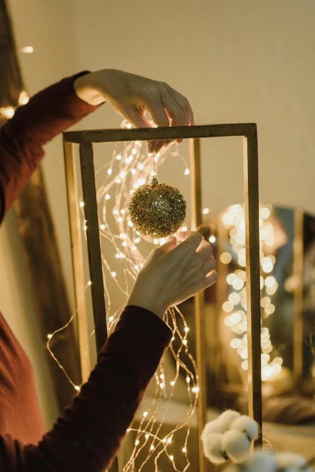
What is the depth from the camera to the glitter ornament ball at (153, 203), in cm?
61.3
